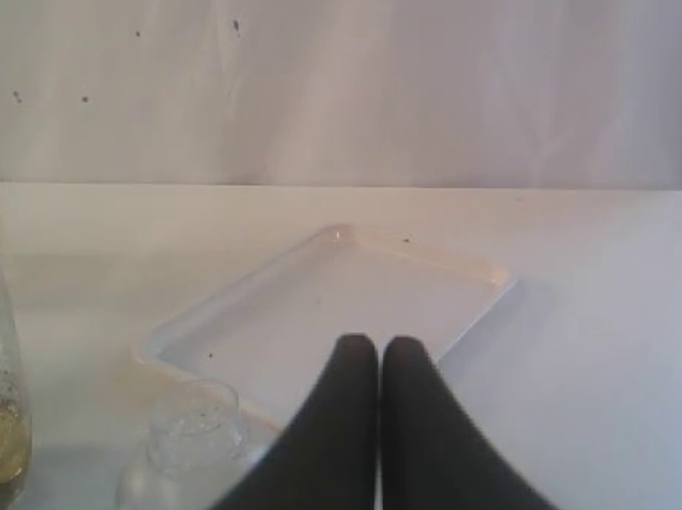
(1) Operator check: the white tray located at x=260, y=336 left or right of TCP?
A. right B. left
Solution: B
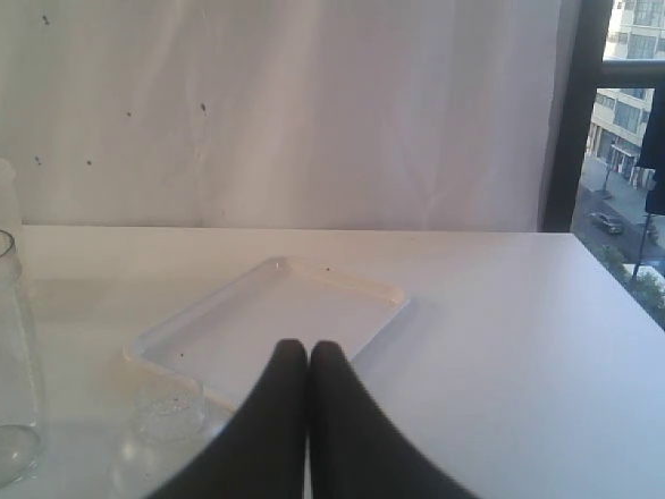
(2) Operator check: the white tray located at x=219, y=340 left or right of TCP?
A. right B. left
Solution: B
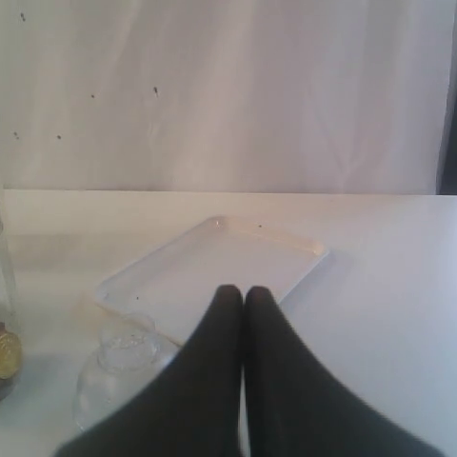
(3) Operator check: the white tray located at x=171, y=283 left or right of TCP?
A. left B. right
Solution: A
